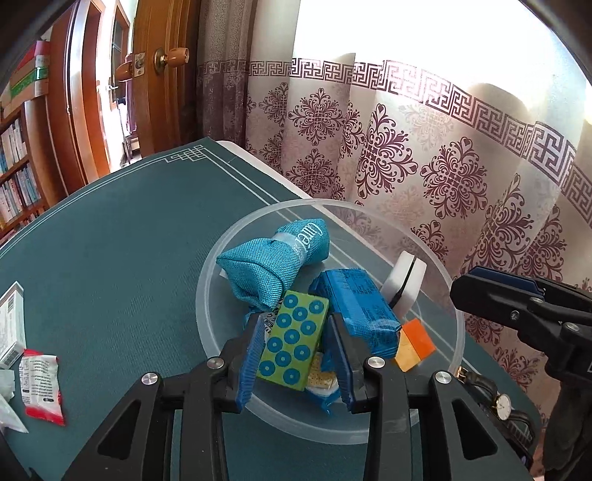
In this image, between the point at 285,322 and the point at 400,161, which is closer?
the point at 285,322

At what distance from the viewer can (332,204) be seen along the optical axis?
24.2 centimetres

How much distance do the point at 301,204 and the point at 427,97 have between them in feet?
0.722

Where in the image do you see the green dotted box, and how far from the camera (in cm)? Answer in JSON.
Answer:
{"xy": [294, 339], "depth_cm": 12.7}

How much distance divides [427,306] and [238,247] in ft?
0.622

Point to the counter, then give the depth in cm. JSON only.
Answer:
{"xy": [130, 241], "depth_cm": 21.2}

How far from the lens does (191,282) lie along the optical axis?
19.2 centimetres

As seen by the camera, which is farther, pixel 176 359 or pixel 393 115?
pixel 393 115

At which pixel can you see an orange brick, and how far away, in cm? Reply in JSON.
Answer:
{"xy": [414, 344], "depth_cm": 14.2}

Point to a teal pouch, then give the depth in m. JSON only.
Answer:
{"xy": [274, 265], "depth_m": 0.147}

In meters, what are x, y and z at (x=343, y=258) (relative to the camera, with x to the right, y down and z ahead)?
(0.048, -0.002, 0.235)

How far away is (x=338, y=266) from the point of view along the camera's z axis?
22.6 centimetres

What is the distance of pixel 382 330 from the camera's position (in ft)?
0.411

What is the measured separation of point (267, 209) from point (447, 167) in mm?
285

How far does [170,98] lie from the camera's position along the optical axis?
43.8 centimetres

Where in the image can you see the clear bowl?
(437,255)

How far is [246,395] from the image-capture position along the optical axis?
73 mm

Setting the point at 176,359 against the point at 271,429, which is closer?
the point at 271,429

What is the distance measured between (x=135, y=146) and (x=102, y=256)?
10.229ft

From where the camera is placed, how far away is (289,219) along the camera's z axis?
0.232m

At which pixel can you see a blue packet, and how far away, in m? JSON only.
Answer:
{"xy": [357, 307], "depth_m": 0.145}

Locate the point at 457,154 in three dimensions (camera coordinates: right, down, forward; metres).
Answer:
(0.243, -0.160, 0.255)

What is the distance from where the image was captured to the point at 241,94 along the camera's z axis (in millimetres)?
579
